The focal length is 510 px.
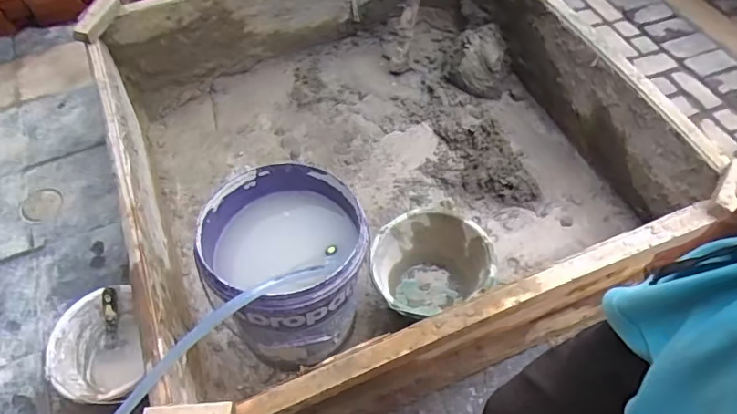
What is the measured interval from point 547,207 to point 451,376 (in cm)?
54.0

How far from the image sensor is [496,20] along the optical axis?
5.406 feet

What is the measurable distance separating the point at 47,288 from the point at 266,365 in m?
0.610

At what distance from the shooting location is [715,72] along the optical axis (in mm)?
1795

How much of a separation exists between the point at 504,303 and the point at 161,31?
118.4 cm

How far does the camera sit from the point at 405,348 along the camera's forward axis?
0.865 m

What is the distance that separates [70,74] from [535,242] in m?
1.574

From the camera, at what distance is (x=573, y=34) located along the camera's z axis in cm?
132.2

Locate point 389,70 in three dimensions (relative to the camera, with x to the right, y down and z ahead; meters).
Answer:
(0.067, -0.447, 1.682)

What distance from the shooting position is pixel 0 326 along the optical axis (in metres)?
1.241

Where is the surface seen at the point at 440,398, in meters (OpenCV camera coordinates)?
(0.159, 0.427, 1.141)

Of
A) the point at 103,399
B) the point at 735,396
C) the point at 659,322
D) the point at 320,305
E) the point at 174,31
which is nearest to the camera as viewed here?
the point at 735,396

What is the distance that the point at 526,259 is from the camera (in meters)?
1.299

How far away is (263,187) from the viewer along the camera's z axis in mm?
1039

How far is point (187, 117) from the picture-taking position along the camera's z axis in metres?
1.559

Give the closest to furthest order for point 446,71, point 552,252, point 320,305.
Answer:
1. point 320,305
2. point 552,252
3. point 446,71

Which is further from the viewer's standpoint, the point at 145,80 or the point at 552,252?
the point at 145,80

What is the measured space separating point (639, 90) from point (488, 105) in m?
0.462

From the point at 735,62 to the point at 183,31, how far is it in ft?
6.126

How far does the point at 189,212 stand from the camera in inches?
54.68

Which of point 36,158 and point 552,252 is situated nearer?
point 552,252

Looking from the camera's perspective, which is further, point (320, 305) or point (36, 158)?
point (36, 158)

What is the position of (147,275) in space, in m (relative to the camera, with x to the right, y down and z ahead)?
(-0.414, 0.129, 0.961)
